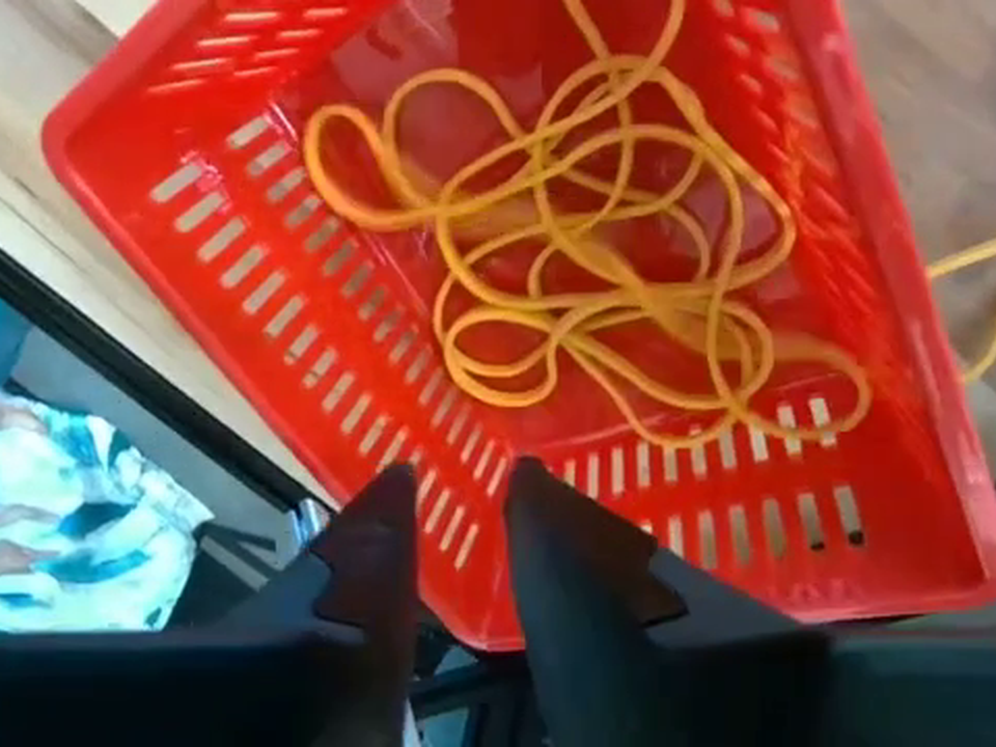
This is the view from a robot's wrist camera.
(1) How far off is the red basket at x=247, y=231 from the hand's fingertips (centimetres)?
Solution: 7.6 cm
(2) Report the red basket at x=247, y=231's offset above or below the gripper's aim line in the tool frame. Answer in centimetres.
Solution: up by 3.4 cm
